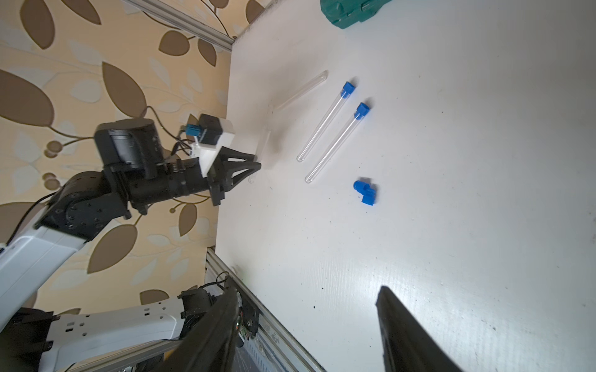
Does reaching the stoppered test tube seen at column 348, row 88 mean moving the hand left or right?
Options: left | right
right

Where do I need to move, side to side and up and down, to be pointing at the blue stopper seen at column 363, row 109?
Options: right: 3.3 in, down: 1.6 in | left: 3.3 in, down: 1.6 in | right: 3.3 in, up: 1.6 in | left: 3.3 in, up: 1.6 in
right: 3.3 in, up: 1.6 in

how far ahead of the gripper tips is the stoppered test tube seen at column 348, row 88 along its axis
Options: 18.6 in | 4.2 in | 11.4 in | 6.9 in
11.4 in

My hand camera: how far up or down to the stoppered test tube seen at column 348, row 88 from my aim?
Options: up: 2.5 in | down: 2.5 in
up: 2.5 in

